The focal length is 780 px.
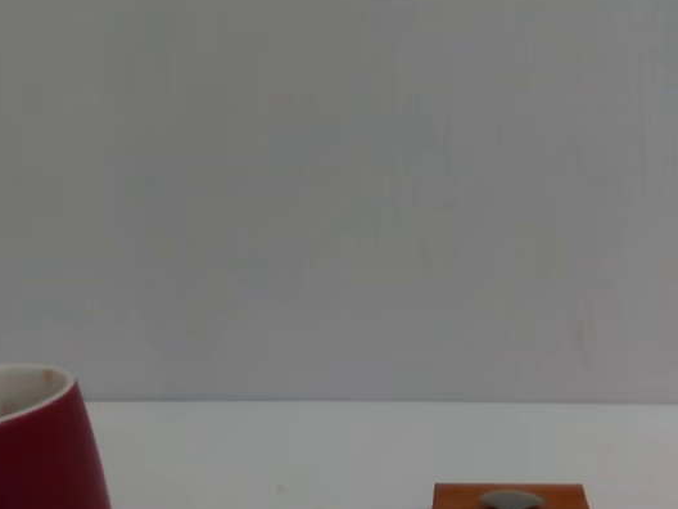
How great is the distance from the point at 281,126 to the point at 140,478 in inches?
8.22

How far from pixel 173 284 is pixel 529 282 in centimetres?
22.1

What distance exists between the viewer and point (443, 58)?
17.18 inches

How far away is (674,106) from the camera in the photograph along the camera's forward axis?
1.393 feet

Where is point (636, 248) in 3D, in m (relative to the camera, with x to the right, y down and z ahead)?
(0.171, -0.003, 0.447)

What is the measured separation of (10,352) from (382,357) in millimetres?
251

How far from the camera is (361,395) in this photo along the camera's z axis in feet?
1.621

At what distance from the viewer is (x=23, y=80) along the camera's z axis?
48.0cm

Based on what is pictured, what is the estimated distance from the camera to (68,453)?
9.91 inches

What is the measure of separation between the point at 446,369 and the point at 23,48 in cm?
32.2

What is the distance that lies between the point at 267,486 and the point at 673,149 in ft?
0.928

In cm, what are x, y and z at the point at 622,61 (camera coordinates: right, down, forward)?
(15.5, -10.6, 42.3)

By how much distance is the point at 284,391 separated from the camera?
503mm

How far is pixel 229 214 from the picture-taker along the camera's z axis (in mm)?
480

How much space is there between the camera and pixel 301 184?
46.8 cm

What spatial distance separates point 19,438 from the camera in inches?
9.36

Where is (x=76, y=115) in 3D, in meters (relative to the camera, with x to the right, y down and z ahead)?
(-0.160, -0.085, 0.480)

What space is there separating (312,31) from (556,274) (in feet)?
0.657
